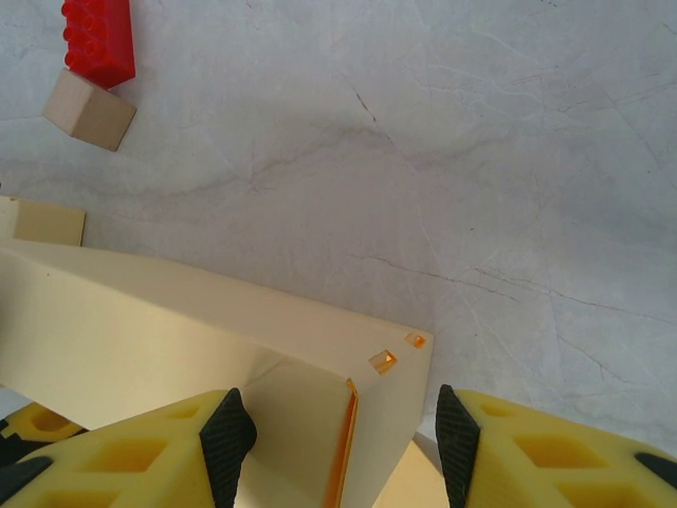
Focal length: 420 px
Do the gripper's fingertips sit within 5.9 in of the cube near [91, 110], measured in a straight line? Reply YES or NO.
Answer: NO.
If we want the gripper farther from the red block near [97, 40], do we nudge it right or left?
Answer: right
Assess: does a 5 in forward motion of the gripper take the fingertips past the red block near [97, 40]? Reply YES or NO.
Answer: NO.
